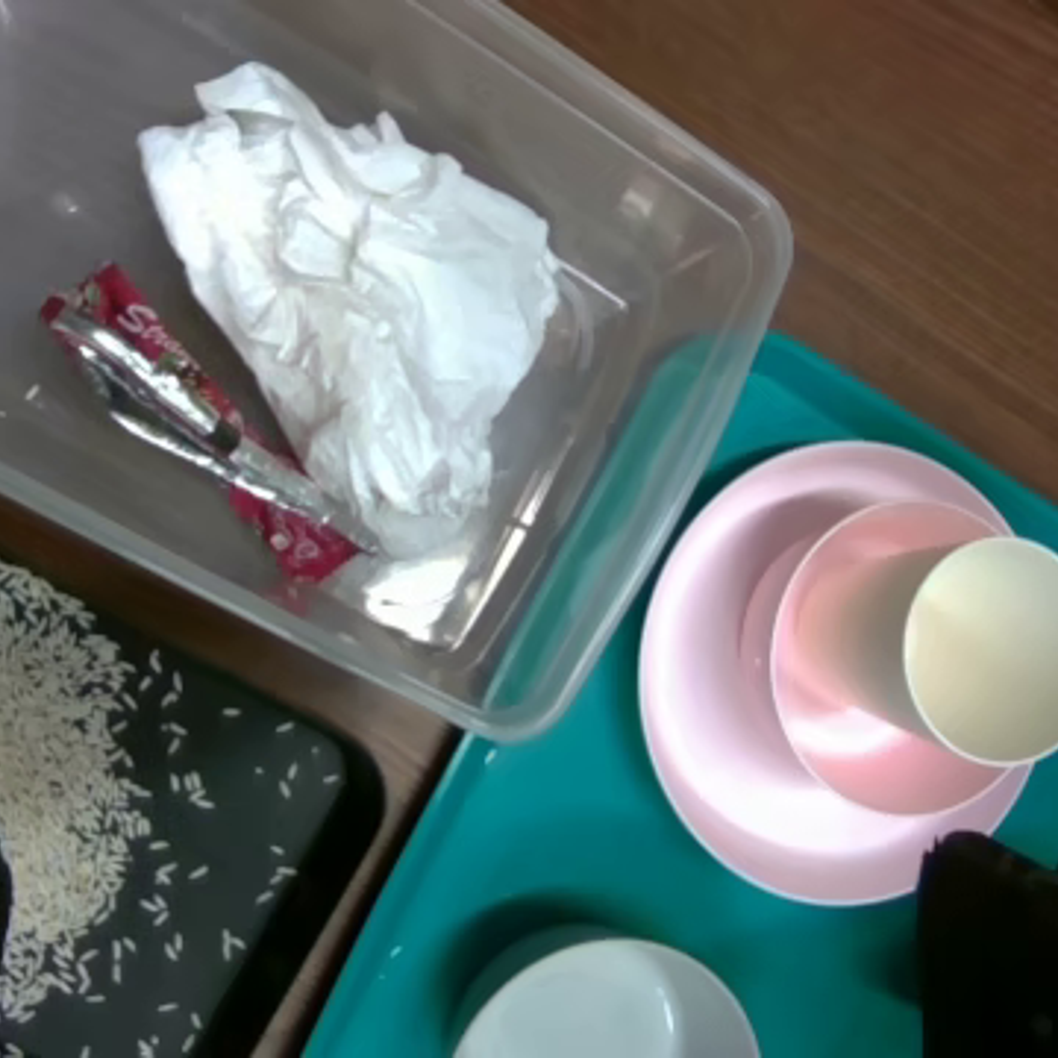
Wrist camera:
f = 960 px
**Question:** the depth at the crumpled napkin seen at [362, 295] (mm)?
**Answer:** Around 319 millimetres.

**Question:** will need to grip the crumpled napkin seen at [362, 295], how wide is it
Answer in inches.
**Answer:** The crumpled napkin seen at [362, 295]: about 5.5 inches.

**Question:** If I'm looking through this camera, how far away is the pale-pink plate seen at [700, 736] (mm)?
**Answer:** That's 382 millimetres.

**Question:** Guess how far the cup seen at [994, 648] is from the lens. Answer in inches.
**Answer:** Its depth is about 13.0 inches.

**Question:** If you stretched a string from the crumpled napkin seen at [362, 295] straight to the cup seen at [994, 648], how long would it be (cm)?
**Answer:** approx 24.9 centimetres

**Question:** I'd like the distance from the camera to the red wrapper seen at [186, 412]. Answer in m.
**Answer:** Roughly 0.302 metres from the viewpoint.

